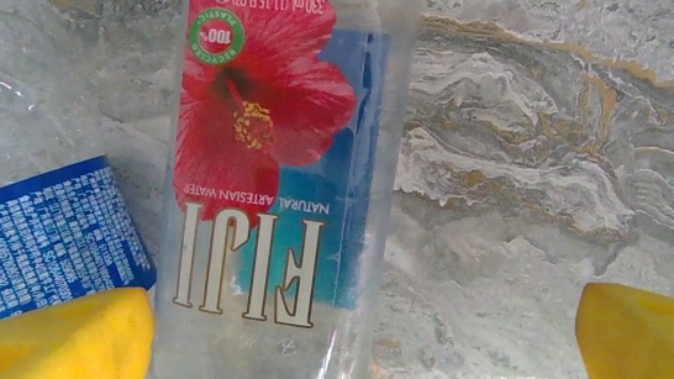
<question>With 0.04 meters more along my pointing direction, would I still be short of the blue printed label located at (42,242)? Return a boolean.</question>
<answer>false</answer>
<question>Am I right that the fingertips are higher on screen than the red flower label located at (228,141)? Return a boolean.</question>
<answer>false</answer>
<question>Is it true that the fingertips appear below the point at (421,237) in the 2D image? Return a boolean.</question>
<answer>true</answer>
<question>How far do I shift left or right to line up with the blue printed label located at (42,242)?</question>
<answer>left: 7.8 centimeters</answer>
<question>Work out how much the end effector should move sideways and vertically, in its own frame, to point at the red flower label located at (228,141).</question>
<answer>left: 3.0 centimeters and up: 2.4 centimeters</answer>
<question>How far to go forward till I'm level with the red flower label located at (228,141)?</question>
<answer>approximately 2.7 centimeters</answer>
